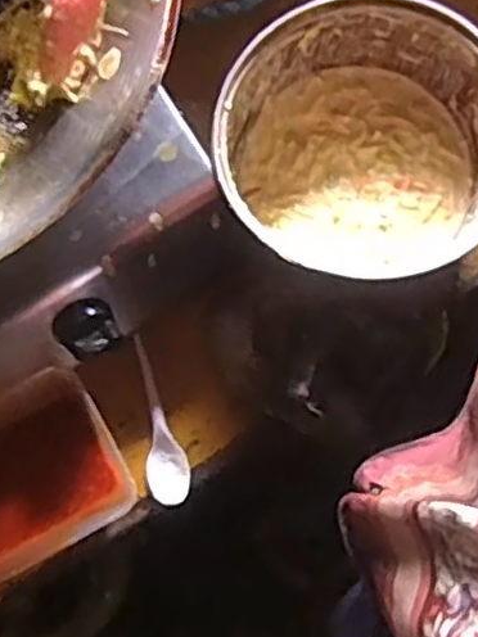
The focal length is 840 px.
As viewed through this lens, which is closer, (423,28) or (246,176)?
(423,28)

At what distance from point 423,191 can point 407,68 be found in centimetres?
9.9

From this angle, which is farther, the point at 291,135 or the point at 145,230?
the point at 291,135

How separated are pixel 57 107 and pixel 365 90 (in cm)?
27.0

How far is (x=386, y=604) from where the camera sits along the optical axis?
0.438 metres

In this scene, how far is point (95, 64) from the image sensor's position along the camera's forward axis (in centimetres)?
53.0

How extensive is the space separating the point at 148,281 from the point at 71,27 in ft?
0.781

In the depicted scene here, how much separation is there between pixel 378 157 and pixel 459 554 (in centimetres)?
38.2

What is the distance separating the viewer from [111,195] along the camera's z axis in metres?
0.590

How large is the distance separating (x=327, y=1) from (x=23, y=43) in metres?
0.214

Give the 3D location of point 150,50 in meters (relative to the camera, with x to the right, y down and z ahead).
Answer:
(-0.053, -0.160, 0.497)

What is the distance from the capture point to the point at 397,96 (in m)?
0.690

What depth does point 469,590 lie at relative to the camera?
35.9cm

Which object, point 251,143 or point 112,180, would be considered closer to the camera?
point 112,180

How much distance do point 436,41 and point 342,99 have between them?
3.52 inches

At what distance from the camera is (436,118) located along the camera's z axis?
0.686 m

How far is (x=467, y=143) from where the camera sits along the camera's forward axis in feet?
2.215

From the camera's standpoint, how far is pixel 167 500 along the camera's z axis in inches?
25.66

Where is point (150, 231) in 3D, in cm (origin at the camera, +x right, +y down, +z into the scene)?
(-6.2, -6.1, 58.7)

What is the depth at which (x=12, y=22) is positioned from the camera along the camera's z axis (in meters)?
0.562

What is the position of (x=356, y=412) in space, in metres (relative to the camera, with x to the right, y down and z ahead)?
(0.089, 0.072, 0.656)
